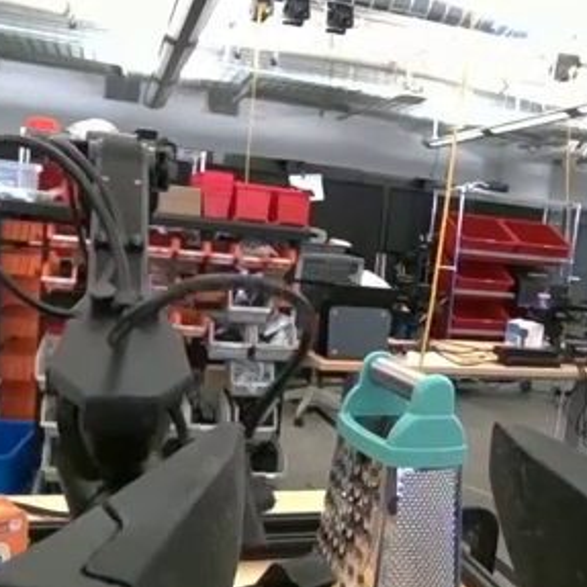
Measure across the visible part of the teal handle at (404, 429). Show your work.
Actual size ≈ 7.5 cm
Opposite edges: (389, 466), (427, 375)
Apparent size = √((427 - 389)² + (466 - 375)²) = 99 px
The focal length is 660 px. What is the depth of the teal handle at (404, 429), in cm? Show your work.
Distance = focal length · actual size / apparent size = 660 · 7.5 / 99 = 50.0 cm
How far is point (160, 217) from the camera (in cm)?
225.2
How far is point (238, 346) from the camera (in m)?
2.288
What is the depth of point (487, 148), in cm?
562.0
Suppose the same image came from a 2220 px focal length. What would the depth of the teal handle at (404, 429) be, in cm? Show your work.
Distance = focal length · actual size / apparent size = 2220 · 7.5 / 99 = 168.2 cm
